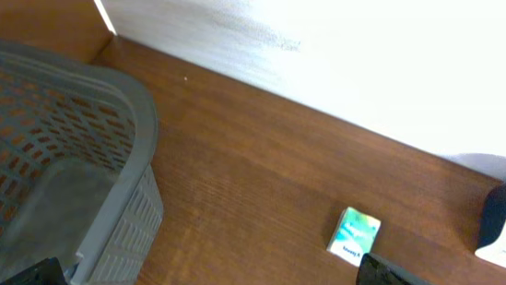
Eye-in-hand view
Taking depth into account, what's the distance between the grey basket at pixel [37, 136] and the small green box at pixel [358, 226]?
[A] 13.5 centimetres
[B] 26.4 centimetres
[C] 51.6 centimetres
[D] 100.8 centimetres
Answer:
C
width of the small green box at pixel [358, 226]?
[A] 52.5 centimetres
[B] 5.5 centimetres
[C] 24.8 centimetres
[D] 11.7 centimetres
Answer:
B
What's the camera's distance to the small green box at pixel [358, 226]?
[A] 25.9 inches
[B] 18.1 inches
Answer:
B
